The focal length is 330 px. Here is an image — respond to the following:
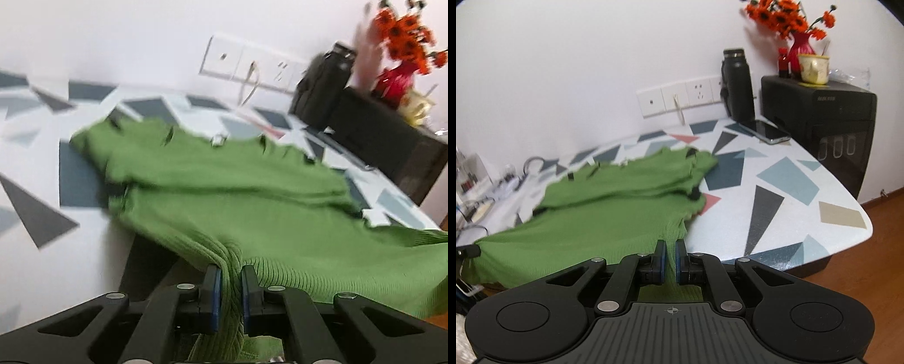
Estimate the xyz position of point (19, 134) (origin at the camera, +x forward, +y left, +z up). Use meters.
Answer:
(0.395, 0.291, 0.070)

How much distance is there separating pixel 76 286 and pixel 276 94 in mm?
751

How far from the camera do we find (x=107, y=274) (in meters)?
0.270

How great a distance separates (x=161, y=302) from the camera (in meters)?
0.089

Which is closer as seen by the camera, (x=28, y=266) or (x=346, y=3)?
(x=28, y=266)

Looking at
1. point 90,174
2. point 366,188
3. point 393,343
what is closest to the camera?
point 393,343

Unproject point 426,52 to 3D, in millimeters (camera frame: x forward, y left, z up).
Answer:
(760, -584, 385)

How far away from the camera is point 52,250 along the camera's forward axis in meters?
0.265

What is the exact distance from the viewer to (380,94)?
868 millimetres

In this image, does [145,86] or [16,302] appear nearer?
[16,302]

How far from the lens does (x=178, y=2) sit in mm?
620

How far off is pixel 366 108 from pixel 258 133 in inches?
13.96

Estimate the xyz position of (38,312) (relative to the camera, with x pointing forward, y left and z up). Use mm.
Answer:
(207, 146, -99)

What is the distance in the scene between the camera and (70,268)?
0.258m

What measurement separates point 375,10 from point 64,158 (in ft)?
3.060

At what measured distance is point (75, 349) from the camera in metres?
0.061

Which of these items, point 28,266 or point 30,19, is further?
point 30,19

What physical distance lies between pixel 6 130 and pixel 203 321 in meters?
0.448

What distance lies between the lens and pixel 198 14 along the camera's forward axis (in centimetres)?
65.4

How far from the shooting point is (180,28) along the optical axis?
0.657 metres

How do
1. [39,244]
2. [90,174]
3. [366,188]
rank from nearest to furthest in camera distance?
1. [39,244]
2. [90,174]
3. [366,188]

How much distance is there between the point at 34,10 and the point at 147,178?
1.580 ft

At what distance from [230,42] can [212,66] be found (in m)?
0.073
